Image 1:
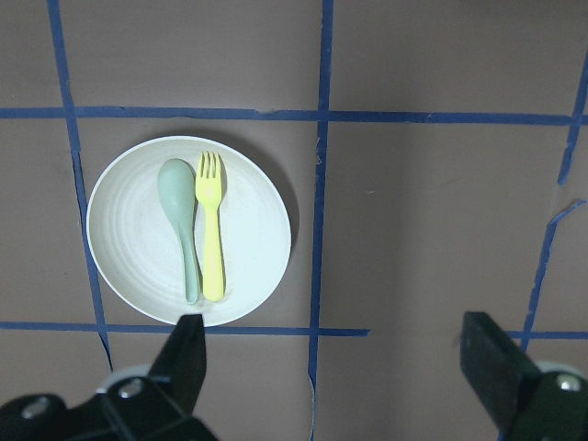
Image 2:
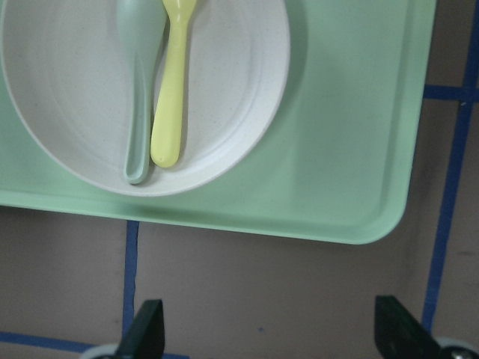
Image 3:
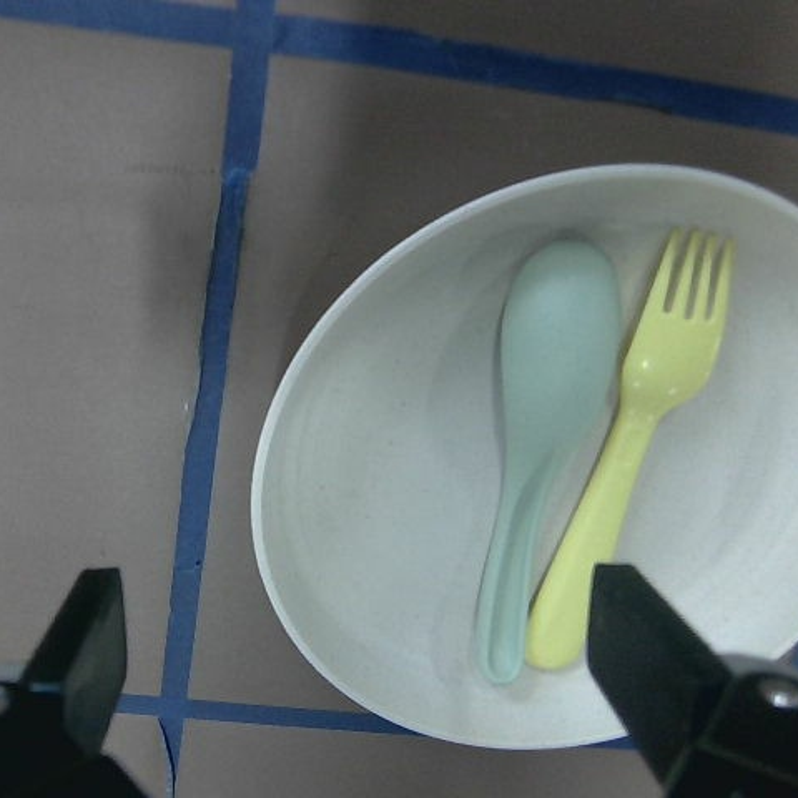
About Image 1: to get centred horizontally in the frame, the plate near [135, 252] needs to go right.
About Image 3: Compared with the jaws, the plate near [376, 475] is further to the right in the image.
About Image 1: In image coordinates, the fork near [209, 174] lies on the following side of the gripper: left.
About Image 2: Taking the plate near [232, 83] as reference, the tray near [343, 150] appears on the right side in the photo.
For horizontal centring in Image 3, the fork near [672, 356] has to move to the left.
